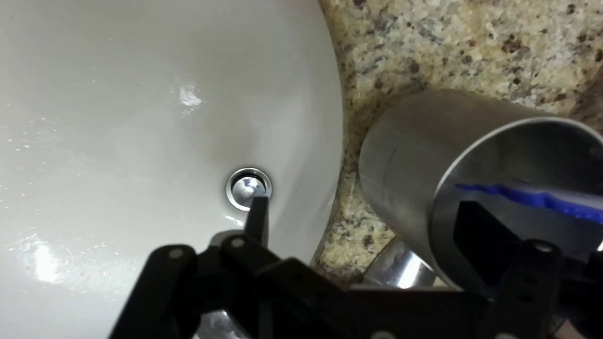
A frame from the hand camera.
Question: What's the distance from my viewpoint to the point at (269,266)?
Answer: 3.8 in

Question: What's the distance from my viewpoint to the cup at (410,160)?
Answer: 5.7 in

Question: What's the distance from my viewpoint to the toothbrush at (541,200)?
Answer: 5.7 in

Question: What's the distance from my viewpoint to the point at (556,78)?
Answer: 9.0 in

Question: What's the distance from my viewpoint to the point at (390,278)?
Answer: 10.0 in

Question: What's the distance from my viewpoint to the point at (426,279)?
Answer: 10.0 in

